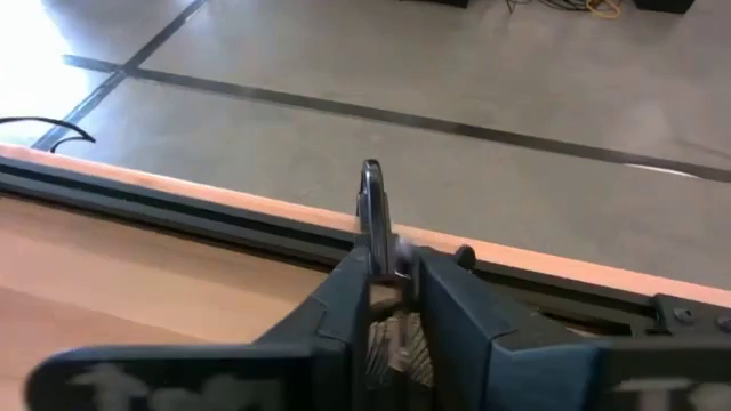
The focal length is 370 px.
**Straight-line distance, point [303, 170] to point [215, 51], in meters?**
0.91 m.

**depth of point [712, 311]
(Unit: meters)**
0.19 m.

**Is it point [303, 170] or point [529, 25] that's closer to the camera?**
Point [303, 170].

